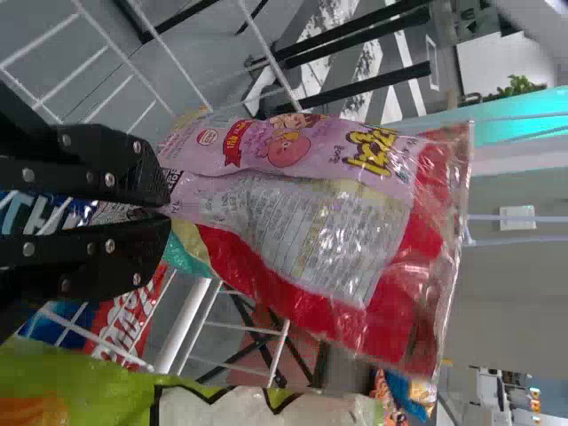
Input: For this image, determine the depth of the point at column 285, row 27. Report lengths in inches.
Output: 88.3 in.
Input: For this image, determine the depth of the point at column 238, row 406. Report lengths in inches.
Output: 6.7 in.
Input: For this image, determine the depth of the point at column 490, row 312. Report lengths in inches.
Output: 53.9 in.
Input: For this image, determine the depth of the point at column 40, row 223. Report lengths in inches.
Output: 9.6 in.
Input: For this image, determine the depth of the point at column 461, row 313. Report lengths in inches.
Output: 56.5 in.
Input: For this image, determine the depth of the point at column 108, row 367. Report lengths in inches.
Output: 7.0 in.
